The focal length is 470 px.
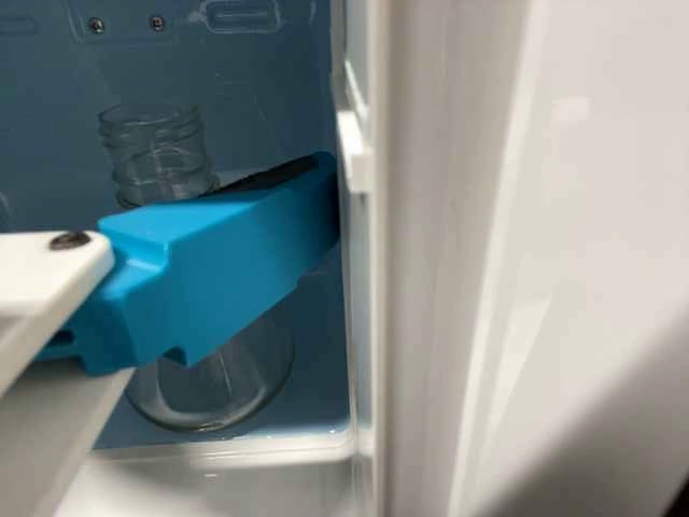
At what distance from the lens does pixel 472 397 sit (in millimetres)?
75

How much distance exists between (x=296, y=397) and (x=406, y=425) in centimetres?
14.9

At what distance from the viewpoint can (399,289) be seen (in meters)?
0.074

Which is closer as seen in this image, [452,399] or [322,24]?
[452,399]

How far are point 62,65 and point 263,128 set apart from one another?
0.333 feet

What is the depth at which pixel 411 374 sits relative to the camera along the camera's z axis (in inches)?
3.28

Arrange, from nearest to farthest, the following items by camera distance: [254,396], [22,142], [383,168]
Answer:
[383,168] < [254,396] < [22,142]

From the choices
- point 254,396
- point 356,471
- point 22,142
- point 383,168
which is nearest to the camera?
point 383,168

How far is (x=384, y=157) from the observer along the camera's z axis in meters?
0.063

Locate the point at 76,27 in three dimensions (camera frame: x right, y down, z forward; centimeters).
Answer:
(-12.6, -11.2, 22.8)

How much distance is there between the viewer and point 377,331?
7.9cm

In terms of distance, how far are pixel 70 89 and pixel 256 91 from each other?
3.70 inches

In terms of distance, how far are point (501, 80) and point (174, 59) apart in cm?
22.8

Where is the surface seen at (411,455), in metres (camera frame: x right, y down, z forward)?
(0.015, 0.040, 0.096)

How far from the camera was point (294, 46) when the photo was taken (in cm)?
24.2

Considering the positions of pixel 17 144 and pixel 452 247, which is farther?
pixel 17 144

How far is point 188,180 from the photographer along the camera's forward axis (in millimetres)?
177

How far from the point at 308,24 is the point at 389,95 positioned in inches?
8.00

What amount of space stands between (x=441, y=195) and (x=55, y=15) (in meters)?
0.244

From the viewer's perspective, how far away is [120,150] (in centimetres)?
16.7

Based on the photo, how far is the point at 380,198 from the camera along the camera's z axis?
0.066m

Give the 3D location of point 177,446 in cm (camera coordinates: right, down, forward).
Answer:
(-7.4, 8.4, 21.3)

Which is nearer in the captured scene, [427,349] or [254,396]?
[427,349]
